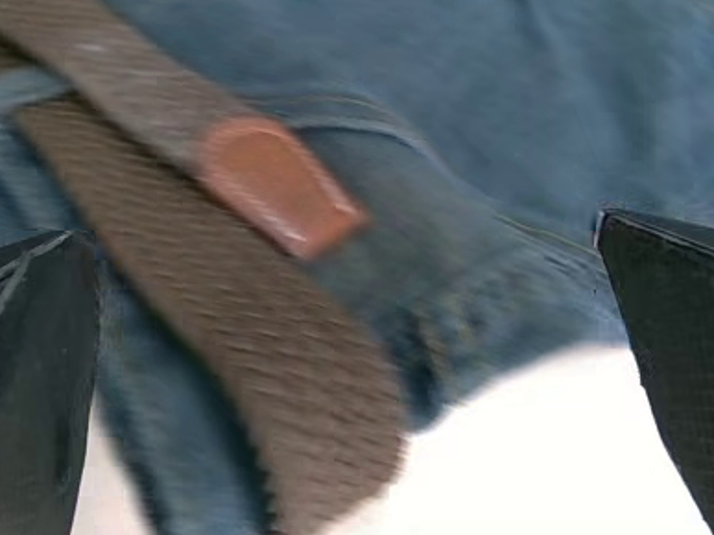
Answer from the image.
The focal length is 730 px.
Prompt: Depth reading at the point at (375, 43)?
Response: 223 mm

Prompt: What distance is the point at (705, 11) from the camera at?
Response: 259 mm

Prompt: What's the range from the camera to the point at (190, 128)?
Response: 165 mm

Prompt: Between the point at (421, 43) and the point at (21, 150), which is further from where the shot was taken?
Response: the point at (421, 43)

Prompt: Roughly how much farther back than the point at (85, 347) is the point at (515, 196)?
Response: 112 mm

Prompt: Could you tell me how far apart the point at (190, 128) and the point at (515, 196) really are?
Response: 91 mm

